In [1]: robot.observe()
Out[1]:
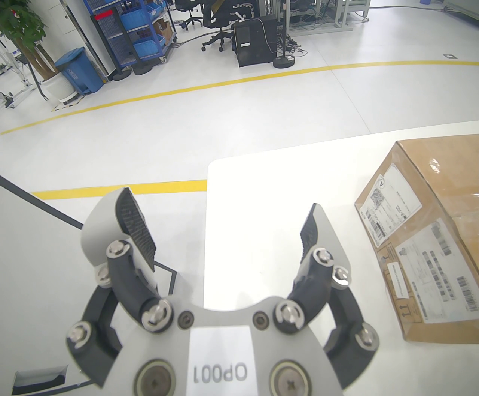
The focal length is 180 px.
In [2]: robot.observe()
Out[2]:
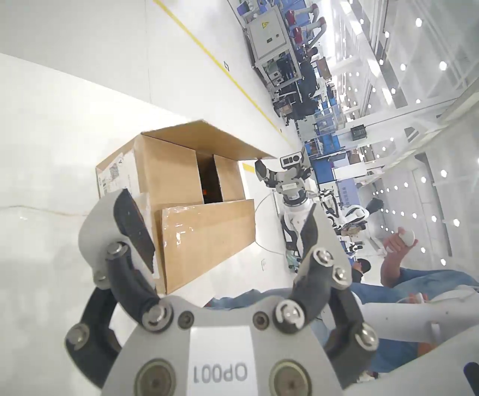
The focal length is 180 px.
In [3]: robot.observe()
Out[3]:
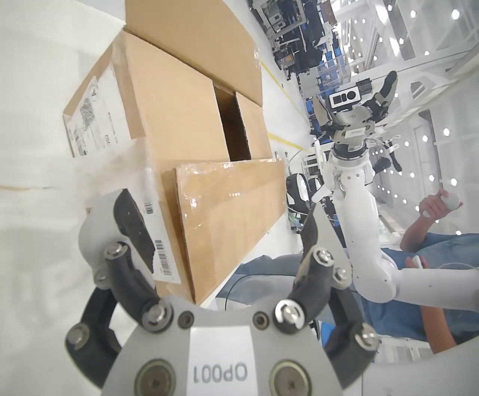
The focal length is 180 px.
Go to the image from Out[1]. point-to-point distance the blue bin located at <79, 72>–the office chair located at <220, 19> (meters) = 2.06
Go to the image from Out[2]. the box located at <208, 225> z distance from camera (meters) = 0.33
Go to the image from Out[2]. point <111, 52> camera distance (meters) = 1.11
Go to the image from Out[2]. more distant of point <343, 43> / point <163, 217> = point <343, 43>
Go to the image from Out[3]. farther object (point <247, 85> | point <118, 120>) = point <247, 85>
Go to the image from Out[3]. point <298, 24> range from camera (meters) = 3.76
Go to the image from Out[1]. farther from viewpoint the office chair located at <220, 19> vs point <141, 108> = office chair located at <220, 19>
